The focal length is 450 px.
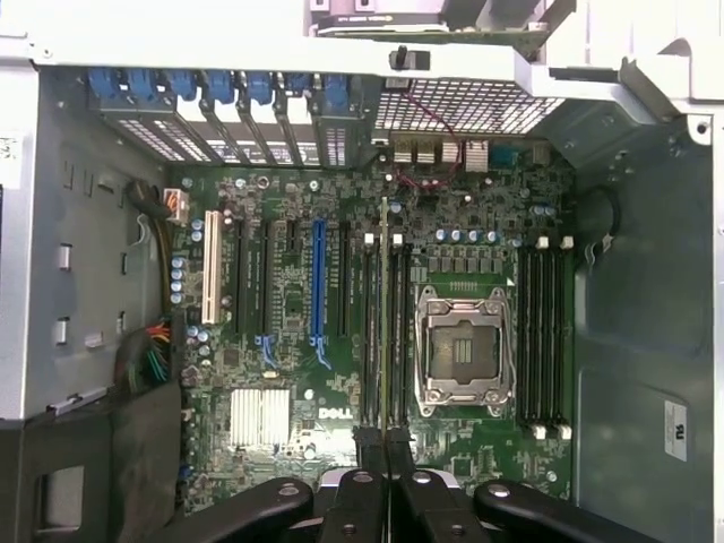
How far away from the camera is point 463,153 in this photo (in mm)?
335

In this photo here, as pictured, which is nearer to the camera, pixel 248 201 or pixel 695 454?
pixel 695 454

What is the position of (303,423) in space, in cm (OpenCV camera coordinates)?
(-4.5, 11.5, 34.9)

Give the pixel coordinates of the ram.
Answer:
(385, 317)

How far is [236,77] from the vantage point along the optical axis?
0.24 m

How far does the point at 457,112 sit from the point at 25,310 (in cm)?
26.4

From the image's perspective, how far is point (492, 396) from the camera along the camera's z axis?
35.1cm

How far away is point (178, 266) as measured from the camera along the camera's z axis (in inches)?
13.44

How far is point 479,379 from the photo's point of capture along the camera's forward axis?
13.81 inches

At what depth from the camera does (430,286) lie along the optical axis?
35.6 centimetres

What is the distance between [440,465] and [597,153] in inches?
10.04

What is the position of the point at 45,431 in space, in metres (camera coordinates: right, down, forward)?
(-0.148, 0.073, 0.207)

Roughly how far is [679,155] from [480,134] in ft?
0.41

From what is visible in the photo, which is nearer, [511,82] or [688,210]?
[511,82]

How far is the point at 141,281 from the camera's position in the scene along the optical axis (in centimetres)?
31.6

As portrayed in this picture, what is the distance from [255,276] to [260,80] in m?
0.16

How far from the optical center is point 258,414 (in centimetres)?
34.1

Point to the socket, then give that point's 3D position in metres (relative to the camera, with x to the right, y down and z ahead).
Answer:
[464, 351], at (0.082, 0.059, 0.353)
